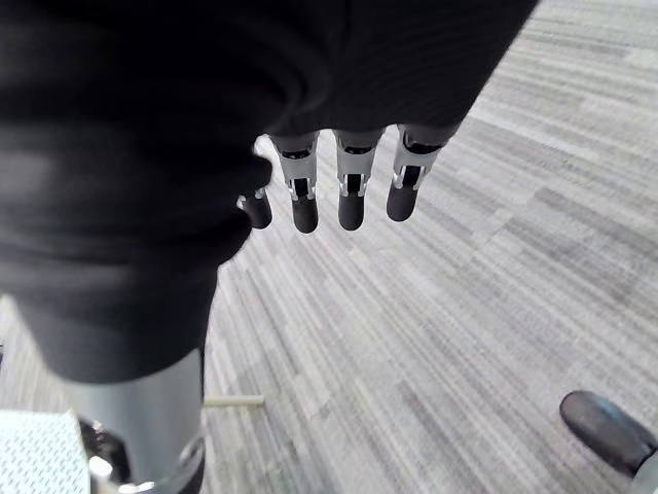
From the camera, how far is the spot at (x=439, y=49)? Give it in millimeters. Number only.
65

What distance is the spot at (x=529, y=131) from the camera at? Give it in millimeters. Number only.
643

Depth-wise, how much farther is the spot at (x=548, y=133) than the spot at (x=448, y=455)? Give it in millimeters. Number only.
101

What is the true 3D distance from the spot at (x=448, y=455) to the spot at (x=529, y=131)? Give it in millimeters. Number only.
618

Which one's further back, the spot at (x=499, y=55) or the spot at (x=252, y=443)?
spot at (x=252, y=443)

